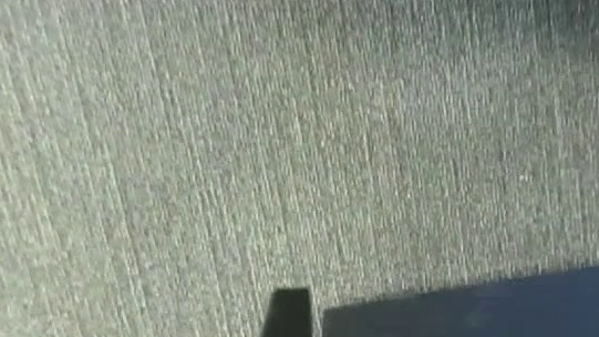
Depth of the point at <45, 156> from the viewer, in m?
0.869 m

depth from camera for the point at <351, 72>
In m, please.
0.820 m

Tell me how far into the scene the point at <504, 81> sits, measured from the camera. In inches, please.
31.6 in

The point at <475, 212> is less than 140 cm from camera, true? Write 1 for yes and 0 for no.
1

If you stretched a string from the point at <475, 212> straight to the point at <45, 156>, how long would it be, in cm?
44.5 cm

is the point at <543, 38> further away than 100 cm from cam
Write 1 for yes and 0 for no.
0

